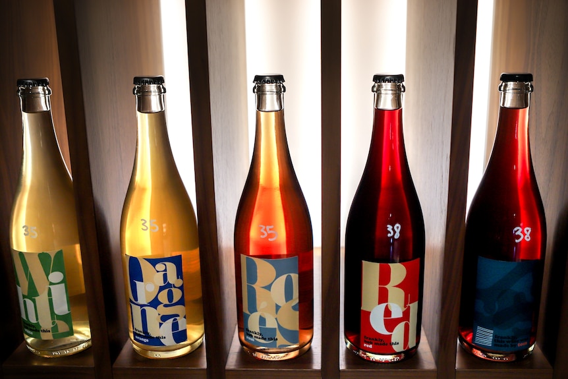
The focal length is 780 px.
How much length does the red wine bottle seen at (x=504, y=240) have? I need it in mm. Leave out the unit. 301
With the gripper opened to 200 mm, will the pale yellow wine bottle seen at (x=160, y=240) fit between the fingers? Yes or no? yes
Size comparison between the bottle label seen at (x=271, y=301) and the pale yellow wine bottle seen at (x=160, y=240), please. Which is bigger? pale yellow wine bottle
